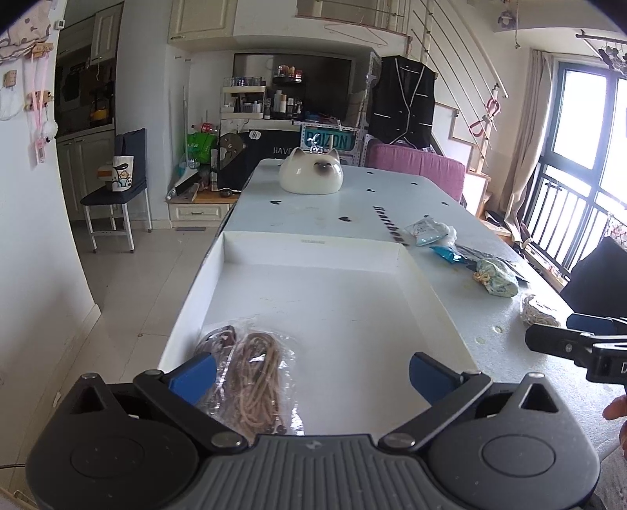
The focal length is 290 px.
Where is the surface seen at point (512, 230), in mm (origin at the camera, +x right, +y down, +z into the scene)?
(1954, -529, 2340)

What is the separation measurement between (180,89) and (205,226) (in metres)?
1.160

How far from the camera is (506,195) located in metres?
2.433

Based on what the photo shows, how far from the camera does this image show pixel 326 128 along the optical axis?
181.0cm

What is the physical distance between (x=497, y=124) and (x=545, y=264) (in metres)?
1.416

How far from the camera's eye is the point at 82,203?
4.886ft

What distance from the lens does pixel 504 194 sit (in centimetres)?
245.0

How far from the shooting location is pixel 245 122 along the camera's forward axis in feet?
5.943

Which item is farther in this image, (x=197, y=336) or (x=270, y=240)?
(x=270, y=240)

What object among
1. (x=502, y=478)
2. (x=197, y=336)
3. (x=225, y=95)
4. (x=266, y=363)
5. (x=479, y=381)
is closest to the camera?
(x=502, y=478)

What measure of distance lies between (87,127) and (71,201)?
66.9 centimetres

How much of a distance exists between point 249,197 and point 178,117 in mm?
1871

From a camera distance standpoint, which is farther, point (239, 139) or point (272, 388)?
point (239, 139)

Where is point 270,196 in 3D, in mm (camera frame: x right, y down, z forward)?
(-104, -218, 695)

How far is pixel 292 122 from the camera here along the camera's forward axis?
1.803 meters

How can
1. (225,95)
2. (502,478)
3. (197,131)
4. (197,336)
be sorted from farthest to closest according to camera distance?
1. (197,131)
2. (225,95)
3. (197,336)
4. (502,478)

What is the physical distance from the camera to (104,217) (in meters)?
1.962

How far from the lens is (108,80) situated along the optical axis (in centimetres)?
142.7

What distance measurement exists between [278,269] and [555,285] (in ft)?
8.893

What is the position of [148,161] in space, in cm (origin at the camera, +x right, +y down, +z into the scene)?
(-120.9, -91.3, 178.0)

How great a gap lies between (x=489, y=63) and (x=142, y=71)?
8.400 feet

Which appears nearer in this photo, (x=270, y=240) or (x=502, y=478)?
(x=502, y=478)

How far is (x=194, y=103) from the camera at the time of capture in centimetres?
199.1
